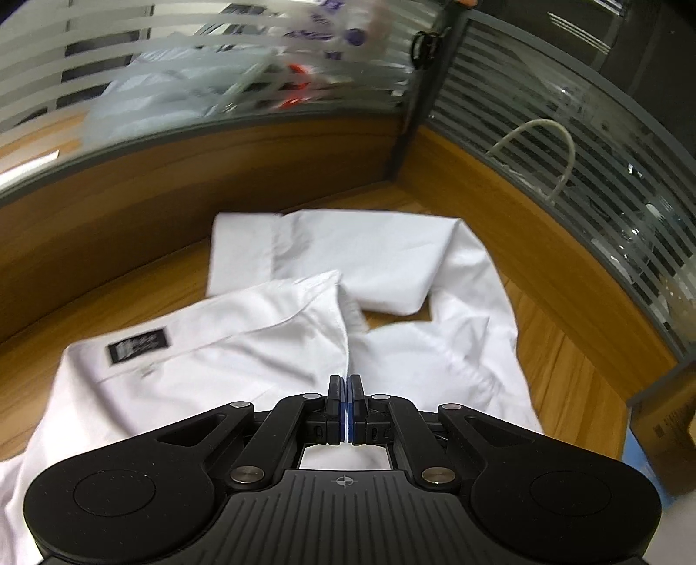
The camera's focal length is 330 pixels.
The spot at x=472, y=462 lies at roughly 6.7 cm from the camera.
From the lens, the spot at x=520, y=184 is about 39.1 cm away.
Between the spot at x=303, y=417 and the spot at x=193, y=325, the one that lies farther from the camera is the spot at x=193, y=325.
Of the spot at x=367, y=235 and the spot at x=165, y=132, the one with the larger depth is the spot at x=367, y=235.
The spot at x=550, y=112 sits 31.5 cm from the camera.
